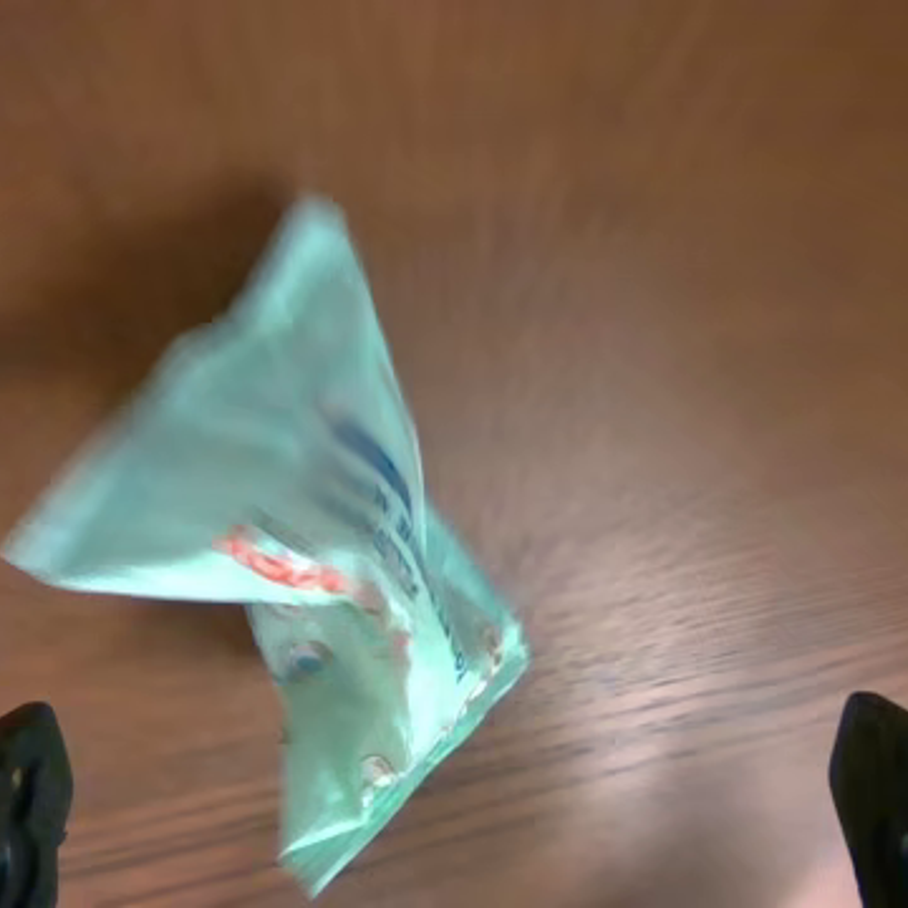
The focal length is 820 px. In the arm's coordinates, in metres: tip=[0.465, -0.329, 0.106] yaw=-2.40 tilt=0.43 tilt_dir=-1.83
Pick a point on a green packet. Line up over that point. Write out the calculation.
Green packet: pixel (243, 493)
Going straight down, the gripper lands at: (342, 582)
Error right in the image ≈ -0.015 m
Error up in the image ≈ 0.015 m
Image right, in the arm's axes = (cos(yaw), sin(yaw)) = (cos(-2.40), sin(-2.40)) = (-0.737, -0.675)
Image up, in the arm's axes = (-sin(yaw), cos(yaw)) = (0.675, -0.737)
Move = error right × image right + error up × image up = -0.015 × (-0.737, -0.675) + 0.015 × (0.675, -0.737) = (0.021, -0.001) m
Goal = tip + move = (0.465, -0.329) + (0.021, -0.001) = (0.486, -0.330) m
Distance to move = √(0.021² + (-0.001)²) = 0.021 m
Lined up before moving (within 0.02 m)? 0.021 ≥ 0.02, so no
